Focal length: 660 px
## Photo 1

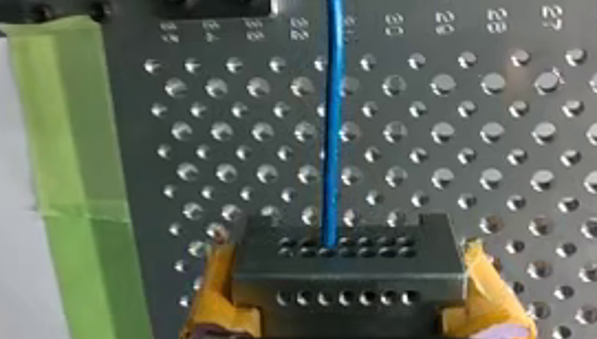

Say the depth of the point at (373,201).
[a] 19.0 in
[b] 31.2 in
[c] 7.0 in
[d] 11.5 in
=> d
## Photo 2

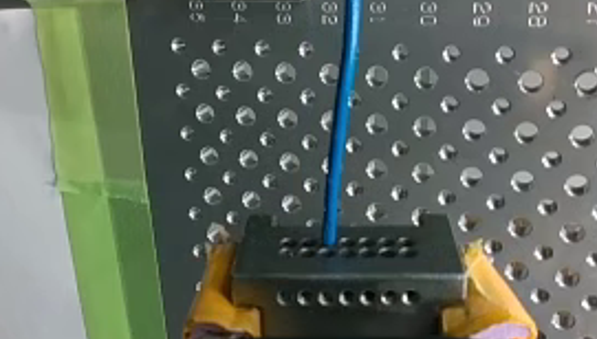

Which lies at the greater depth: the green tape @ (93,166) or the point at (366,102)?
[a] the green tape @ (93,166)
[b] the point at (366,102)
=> a
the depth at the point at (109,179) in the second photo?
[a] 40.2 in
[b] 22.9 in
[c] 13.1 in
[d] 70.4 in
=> c
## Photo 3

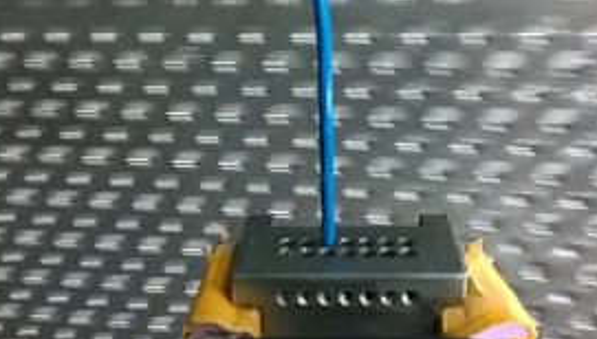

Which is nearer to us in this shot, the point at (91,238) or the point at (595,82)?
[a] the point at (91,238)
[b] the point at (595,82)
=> b
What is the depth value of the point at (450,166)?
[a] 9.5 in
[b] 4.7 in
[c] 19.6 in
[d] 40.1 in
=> a
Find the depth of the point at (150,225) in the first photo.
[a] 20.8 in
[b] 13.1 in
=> b
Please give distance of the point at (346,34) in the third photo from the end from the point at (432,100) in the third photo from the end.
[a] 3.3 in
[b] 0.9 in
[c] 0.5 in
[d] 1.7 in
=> d
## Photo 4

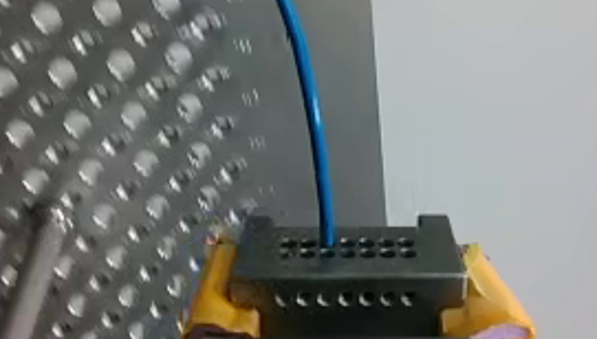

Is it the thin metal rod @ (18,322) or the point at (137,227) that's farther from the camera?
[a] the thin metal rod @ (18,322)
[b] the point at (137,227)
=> b
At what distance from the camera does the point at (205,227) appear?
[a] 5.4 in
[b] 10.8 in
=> b
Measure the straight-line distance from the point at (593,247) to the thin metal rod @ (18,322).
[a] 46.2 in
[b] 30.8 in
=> b
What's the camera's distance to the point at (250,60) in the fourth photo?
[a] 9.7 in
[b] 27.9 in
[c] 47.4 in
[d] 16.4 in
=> a
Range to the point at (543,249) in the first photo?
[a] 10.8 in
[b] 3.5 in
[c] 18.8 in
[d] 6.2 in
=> a
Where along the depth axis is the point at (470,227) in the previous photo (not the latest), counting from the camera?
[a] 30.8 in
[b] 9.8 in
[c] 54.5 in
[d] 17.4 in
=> b
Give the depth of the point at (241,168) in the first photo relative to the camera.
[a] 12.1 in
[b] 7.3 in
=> a
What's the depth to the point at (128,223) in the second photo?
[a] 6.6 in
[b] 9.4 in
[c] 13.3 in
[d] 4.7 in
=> c
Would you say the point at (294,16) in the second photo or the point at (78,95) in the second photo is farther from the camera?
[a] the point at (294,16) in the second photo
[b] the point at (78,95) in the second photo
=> b
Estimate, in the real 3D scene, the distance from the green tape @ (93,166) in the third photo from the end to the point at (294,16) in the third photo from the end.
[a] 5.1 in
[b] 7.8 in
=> a
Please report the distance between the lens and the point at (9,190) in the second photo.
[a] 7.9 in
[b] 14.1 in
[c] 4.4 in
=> b
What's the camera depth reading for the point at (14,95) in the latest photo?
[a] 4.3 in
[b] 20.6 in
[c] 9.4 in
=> c
